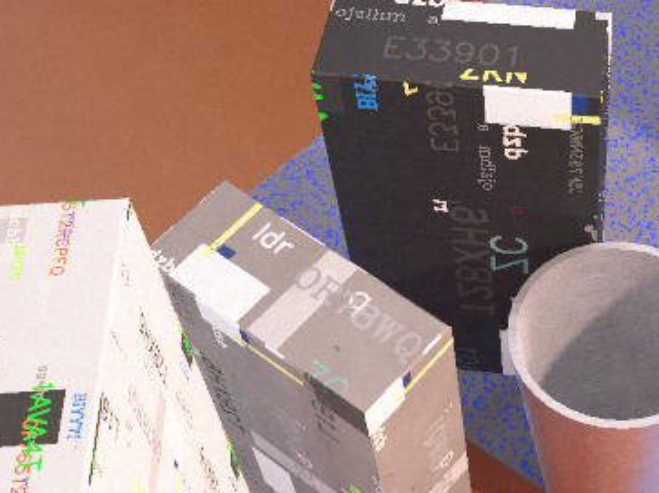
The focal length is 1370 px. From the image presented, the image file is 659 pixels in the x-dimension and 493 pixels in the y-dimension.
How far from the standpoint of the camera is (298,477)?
17.78 inches

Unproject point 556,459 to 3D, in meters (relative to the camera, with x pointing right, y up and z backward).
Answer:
(0.081, -0.077, -0.487)

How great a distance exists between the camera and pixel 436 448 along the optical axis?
16.31 inches

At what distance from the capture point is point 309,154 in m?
0.672

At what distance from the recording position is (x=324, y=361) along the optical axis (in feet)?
1.232

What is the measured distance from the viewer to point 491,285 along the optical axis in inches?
20.90

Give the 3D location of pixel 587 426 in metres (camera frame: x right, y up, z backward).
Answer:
(0.084, -0.059, -0.444)

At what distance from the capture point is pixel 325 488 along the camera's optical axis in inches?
17.25

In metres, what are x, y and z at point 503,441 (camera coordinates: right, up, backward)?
(0.072, -0.081, -0.565)

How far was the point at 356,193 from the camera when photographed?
0.501 metres

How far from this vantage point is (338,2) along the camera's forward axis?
1.545 feet

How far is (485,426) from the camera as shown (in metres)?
0.571
